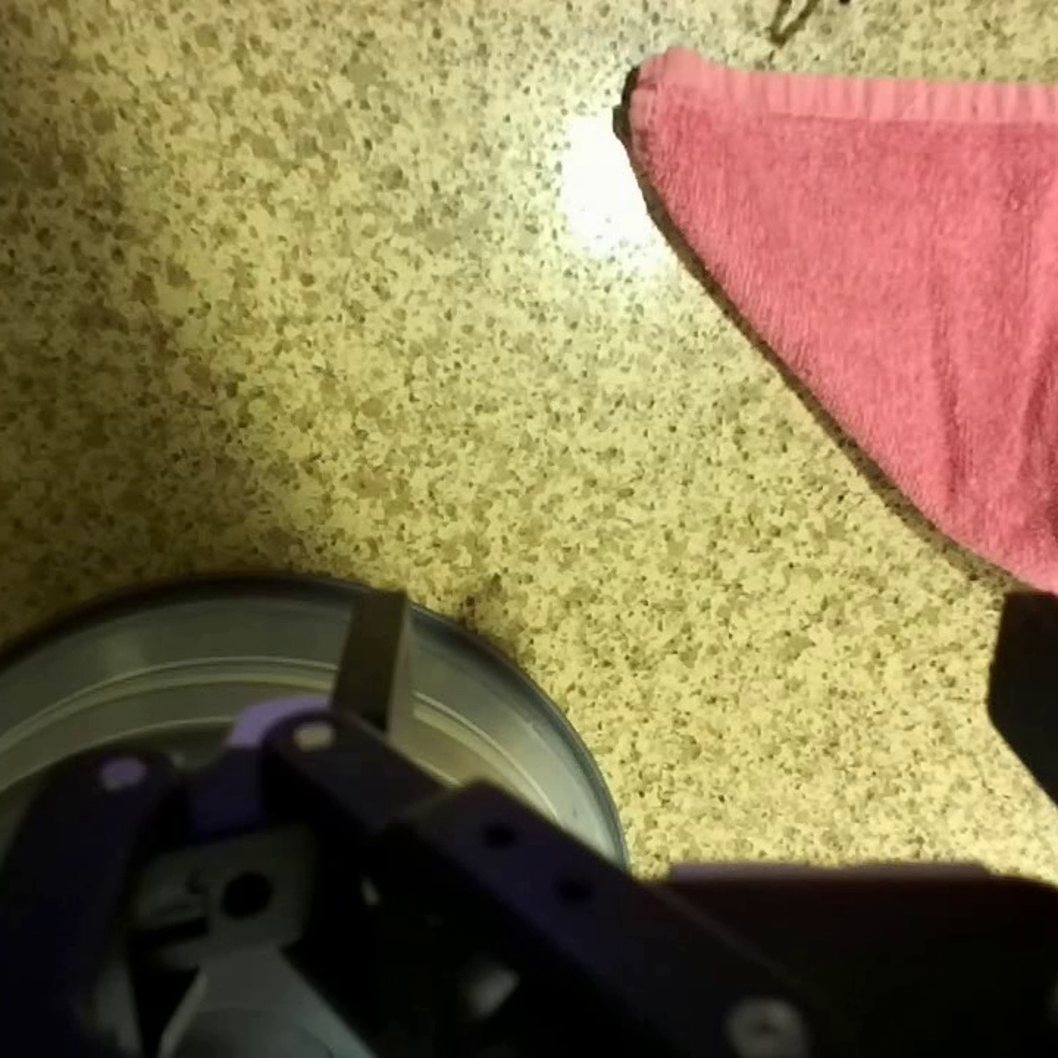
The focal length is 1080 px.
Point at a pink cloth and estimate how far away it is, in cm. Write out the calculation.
Pixel: (1035, 266)
Edge pixels: (1002, 567), (1038, 87)
Size in the image = √((1038 - 1002)² + (567 - 87)²) = 481 px
True size ≈ 15.6 cm
Depth = focal length × true size / size in the image = 1080 × 15.6 / 481 = 35.0 cm
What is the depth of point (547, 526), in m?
0.359
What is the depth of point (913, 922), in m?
0.091
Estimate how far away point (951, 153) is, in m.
0.348
